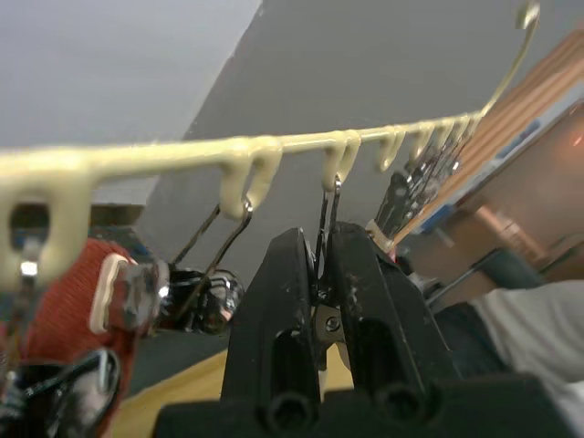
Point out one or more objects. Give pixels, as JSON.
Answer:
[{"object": "metal clip", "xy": [324, 224]}]

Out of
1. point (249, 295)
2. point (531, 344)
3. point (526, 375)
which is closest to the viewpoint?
point (526, 375)

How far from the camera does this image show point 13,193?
86 mm

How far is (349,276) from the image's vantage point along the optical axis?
0.239 ft

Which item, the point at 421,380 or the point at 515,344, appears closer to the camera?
the point at 421,380

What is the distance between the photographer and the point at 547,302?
90.9cm

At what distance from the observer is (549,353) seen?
872 mm

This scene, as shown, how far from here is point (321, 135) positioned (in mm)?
89

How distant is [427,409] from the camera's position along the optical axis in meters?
0.045

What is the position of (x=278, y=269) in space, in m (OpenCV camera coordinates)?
(-0.003, 0.012, 0.081)

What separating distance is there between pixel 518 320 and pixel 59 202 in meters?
1.073

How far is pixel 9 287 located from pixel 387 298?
4.11 inches

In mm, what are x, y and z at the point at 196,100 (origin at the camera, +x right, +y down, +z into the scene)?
(-285, -342, 1045)

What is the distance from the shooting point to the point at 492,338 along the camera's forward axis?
0.922 metres

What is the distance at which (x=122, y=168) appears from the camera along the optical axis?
9.5 centimetres

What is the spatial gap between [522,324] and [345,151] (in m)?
1.030

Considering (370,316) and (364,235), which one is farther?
(364,235)
